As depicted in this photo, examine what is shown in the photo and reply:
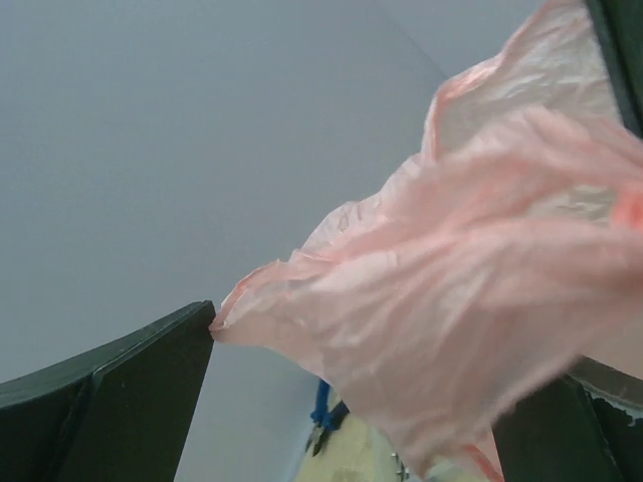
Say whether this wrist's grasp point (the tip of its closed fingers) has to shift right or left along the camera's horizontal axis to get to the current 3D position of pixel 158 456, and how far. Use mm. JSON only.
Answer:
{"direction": "left", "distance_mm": 48}

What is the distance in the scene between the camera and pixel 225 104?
24.10 inches

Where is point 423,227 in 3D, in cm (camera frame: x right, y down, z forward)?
(2.8, -0.4, 11.7)

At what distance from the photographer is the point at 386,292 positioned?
107 mm

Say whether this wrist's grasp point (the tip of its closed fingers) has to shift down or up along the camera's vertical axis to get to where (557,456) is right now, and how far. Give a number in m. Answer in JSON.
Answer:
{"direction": "down", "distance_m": 0.017}

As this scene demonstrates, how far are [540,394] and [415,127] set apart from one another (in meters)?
0.74

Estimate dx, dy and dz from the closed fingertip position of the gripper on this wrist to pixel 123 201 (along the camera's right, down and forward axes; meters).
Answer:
(-0.247, -0.074, 0.404)

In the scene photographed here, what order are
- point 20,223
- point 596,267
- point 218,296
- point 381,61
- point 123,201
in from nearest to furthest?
point 596,267, point 20,223, point 123,201, point 218,296, point 381,61

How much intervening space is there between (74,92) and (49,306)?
0.25 meters

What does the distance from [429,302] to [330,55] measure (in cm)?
66.7

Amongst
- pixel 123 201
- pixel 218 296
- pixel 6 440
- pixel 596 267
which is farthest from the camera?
pixel 218 296

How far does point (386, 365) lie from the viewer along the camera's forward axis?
10.7cm

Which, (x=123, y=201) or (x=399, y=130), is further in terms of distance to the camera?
(x=399, y=130)

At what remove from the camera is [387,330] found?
106 millimetres

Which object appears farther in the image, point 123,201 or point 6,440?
point 123,201

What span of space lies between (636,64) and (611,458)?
0.331ft

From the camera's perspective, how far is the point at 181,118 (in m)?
0.58

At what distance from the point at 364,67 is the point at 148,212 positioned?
418mm

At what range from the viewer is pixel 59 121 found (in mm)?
523

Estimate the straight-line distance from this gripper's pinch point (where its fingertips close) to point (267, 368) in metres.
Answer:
0.52

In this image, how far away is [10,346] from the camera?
497 mm

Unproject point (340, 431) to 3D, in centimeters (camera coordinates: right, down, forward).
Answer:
(2.7, 26.1, 58.8)

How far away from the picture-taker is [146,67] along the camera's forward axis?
0.57m

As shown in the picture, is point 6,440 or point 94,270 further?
point 94,270

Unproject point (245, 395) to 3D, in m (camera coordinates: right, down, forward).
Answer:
(-0.105, 0.218, 0.620)

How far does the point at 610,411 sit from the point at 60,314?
0.57 metres

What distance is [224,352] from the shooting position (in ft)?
2.00
